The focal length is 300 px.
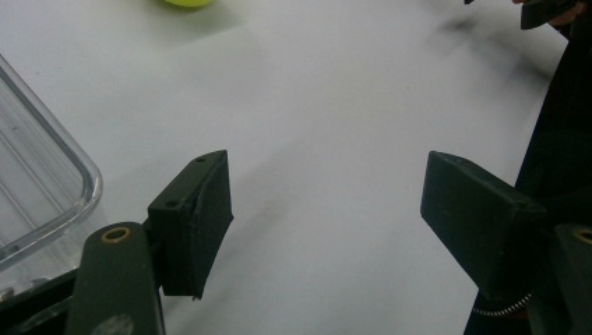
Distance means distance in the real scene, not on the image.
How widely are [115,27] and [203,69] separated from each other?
0.056m

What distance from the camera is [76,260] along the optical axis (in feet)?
0.404

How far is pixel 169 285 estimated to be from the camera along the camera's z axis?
0.073m

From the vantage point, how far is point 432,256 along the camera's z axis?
0.181 meters

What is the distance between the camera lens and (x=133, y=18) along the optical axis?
18.8cm

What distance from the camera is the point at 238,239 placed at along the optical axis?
0.147m

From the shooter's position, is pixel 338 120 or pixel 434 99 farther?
pixel 434 99

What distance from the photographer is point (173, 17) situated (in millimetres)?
200

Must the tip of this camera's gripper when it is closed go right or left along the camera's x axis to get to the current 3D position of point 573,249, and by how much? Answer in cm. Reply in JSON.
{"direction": "right", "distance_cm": 4.4}

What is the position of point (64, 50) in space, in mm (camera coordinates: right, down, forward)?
(-125, -63, 163)

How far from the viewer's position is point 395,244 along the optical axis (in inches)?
6.93

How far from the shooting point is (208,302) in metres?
0.131

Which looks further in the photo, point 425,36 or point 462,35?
point 462,35

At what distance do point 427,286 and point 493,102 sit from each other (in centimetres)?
21.0

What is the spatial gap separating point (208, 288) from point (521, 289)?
4.47 inches

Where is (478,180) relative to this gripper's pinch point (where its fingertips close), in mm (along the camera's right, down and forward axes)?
(38, 2, -32)

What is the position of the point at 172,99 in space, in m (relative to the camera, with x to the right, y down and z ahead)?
(-0.070, -0.039, 0.171)

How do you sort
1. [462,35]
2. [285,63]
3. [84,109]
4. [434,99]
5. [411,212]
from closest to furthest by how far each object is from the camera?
[84,109] → [411,212] → [285,63] → [434,99] → [462,35]

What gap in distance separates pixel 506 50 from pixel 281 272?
0.375m

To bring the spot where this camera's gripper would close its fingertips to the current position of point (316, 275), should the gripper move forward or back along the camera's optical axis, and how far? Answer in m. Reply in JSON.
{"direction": "forward", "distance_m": 0.040}

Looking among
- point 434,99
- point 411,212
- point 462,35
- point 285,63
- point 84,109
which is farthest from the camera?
point 462,35

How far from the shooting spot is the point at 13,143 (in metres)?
0.134

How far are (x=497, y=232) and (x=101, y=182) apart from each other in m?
0.154

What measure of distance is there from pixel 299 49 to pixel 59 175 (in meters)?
0.170

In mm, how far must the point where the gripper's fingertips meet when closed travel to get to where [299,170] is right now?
66

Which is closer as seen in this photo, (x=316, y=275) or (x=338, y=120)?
(x=316, y=275)

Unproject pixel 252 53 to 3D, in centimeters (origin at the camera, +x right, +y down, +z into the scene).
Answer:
(-3.0, -7.9, 20.9)
